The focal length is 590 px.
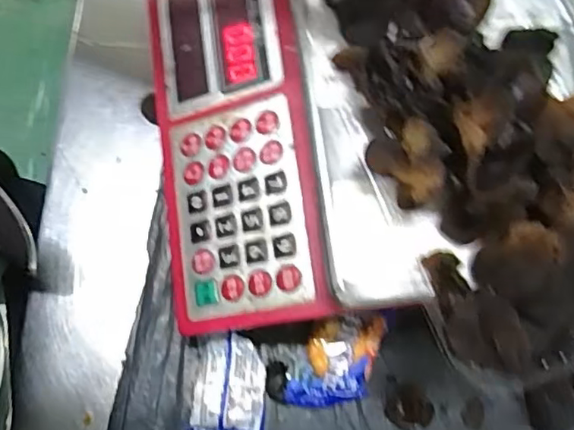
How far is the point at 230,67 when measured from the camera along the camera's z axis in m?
0.36

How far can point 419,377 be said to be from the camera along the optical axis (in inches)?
14.94

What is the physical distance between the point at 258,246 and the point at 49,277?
0.15 meters

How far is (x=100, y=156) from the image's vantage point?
402mm

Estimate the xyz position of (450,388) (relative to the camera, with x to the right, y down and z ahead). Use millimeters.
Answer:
(104, 111, 381)

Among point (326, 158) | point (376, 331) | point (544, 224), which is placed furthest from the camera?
point (376, 331)

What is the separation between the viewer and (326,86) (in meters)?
0.30

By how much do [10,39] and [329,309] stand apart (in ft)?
4.05

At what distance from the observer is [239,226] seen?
1.099 feet

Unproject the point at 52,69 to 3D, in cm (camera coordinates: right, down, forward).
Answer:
(-51.5, -32.1, 125.7)

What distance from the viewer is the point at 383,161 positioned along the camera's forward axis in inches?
10.69

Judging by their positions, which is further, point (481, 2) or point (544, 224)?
point (481, 2)

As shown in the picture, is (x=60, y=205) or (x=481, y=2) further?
(x=60, y=205)

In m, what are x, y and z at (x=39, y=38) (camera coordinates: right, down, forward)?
(-0.547, -0.392, 1.265)

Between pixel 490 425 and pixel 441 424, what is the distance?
33mm

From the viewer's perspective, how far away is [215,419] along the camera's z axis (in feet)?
1.15

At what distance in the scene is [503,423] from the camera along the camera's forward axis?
1.251 feet

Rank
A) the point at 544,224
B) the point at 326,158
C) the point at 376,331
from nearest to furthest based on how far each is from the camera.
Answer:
the point at 544,224
the point at 326,158
the point at 376,331

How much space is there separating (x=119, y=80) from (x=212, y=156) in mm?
119

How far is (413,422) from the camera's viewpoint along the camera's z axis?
0.37m

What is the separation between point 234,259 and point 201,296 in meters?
0.03

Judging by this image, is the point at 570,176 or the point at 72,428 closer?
the point at 570,176

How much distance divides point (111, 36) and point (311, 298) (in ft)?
0.82
